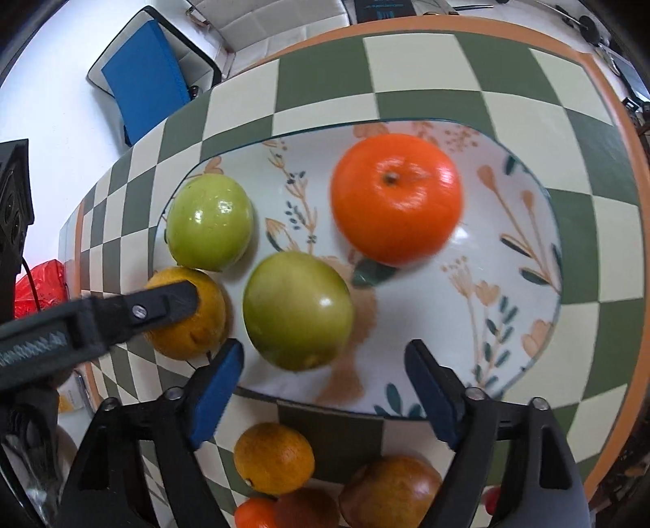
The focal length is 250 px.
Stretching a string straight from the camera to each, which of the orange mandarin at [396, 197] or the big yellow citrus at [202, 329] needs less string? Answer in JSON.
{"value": "the orange mandarin"}
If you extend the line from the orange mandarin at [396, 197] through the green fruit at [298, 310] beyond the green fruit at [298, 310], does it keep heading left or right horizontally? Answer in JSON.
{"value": "left"}
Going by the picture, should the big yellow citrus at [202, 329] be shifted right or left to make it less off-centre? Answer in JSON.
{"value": "right"}
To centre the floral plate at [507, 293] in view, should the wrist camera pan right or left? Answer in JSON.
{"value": "right"}
